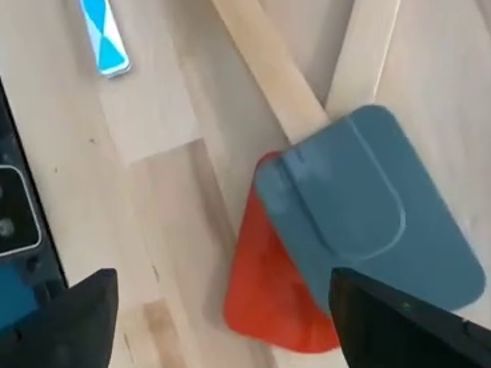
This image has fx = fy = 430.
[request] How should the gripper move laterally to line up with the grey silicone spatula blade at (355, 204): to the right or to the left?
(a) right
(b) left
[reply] a
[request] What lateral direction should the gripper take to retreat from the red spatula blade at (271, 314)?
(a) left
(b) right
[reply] a
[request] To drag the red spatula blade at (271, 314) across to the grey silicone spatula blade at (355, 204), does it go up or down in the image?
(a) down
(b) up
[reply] b
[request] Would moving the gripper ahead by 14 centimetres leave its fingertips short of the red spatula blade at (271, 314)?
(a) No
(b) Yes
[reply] a
